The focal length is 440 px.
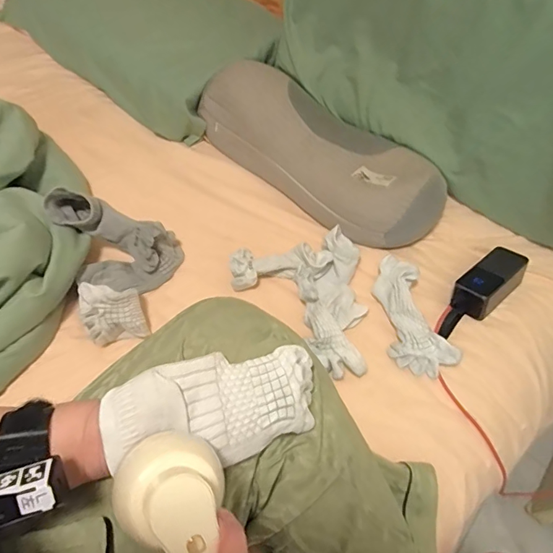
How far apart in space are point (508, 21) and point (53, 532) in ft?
2.624

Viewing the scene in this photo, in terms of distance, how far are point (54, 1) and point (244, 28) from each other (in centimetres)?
46.0

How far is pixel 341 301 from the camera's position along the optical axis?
0.634m

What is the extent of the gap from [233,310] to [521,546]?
903 mm

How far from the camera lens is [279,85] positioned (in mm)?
747

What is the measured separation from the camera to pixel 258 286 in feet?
2.234

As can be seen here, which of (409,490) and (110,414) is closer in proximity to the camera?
(110,414)

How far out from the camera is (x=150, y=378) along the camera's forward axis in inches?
13.89

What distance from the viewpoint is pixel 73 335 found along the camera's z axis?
24.10 inches

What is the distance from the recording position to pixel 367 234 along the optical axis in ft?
2.276

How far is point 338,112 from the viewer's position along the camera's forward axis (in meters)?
0.842

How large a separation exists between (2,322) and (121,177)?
0.362 meters

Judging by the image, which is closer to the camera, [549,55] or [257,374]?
[257,374]

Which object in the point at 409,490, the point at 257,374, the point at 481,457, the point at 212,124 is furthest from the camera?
the point at 212,124

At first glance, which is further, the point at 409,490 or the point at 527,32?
the point at 527,32

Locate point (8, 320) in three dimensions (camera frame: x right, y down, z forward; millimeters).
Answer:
(-339, 55, 555)

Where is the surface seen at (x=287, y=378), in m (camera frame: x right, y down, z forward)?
(0.010, 0.092, 0.394)

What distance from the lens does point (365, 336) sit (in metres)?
0.630

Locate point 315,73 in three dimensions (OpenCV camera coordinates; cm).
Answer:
(7.3, -38.4, 82.7)

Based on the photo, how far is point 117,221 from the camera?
2.115ft

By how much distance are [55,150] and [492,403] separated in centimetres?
81.7

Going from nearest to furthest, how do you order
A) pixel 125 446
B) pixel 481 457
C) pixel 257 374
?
pixel 125 446 < pixel 257 374 < pixel 481 457

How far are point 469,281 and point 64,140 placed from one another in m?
0.784
